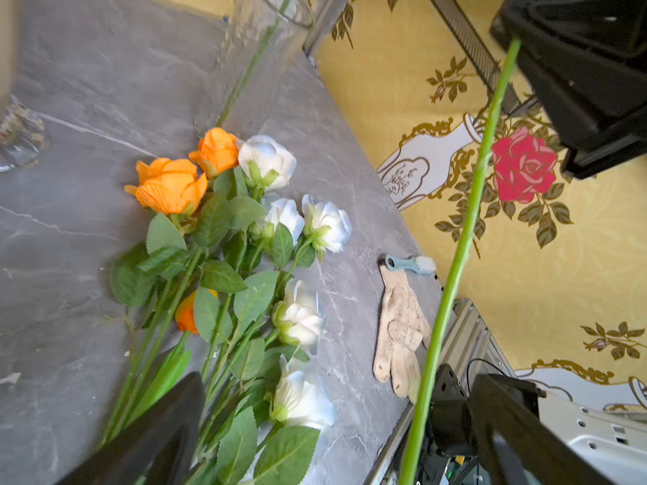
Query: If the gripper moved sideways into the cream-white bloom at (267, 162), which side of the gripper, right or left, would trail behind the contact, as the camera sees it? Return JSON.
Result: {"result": "right"}
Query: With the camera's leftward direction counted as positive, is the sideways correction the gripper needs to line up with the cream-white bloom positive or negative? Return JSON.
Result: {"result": "positive"}
